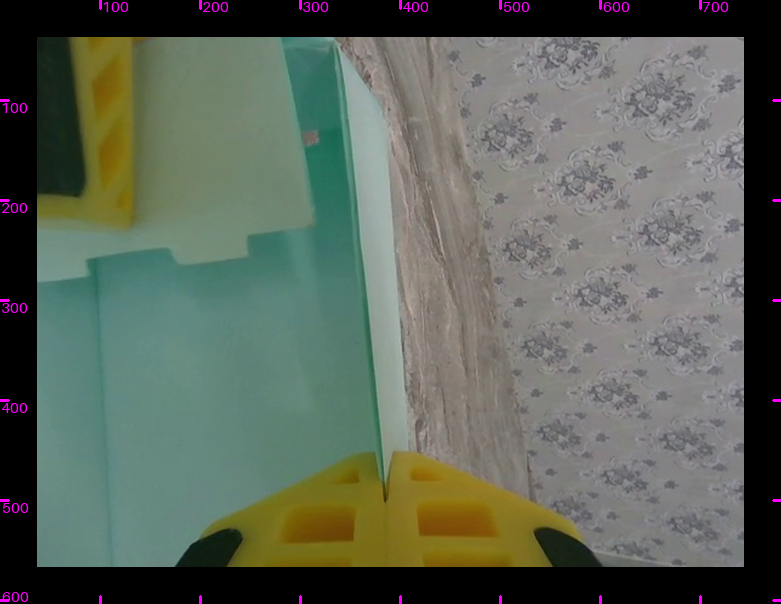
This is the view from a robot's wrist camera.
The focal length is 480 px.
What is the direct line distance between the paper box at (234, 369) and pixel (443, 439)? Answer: approximately 0.266 metres
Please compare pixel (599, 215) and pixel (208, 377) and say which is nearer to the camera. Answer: pixel (208, 377)
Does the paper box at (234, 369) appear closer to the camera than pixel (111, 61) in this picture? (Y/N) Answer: N
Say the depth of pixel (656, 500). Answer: approximately 0.549 metres
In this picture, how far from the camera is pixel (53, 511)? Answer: approximately 0.124 metres
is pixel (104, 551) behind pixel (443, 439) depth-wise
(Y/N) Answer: N
